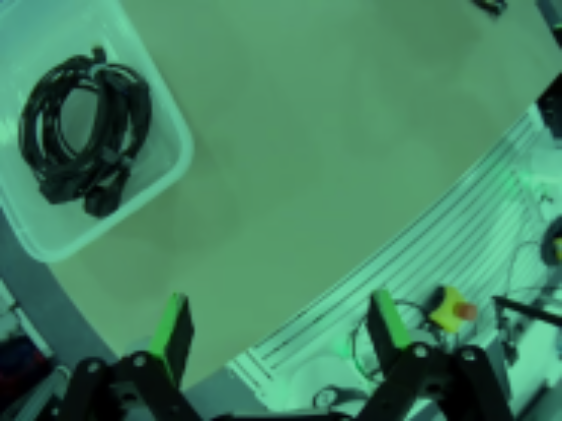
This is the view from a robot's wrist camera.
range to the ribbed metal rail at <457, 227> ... 641 mm
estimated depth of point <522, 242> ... 693 mm
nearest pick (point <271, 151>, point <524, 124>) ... point <271, 151>
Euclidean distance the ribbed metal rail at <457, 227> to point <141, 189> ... 635 mm
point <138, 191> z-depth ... 372 mm
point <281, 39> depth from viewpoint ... 394 mm
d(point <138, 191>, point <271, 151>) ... 177 mm
